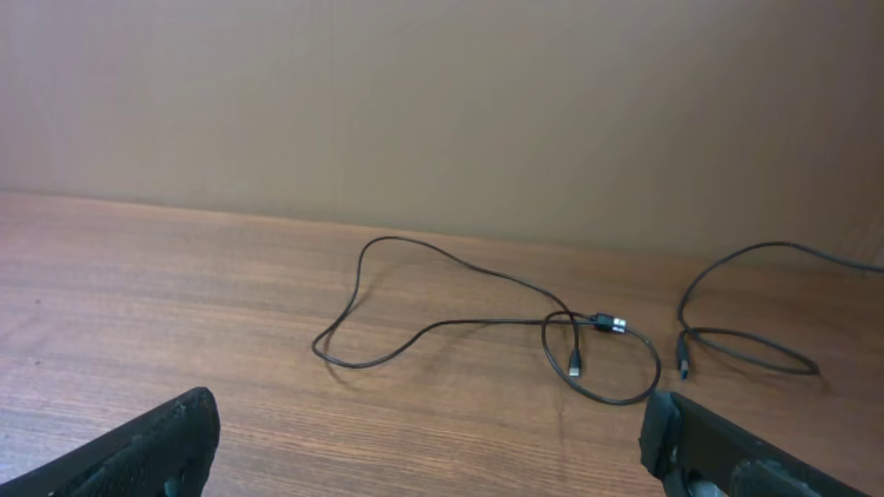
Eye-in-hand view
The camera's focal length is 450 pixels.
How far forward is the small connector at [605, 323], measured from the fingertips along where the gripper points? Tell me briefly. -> Something like 30.4 cm.
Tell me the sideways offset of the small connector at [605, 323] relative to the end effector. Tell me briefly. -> Maybe 16.6 cm right.
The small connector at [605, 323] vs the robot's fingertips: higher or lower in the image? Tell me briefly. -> The small connector at [605, 323] is higher in the image.
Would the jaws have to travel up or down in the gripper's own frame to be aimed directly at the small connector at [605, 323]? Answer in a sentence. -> The gripper should go down.
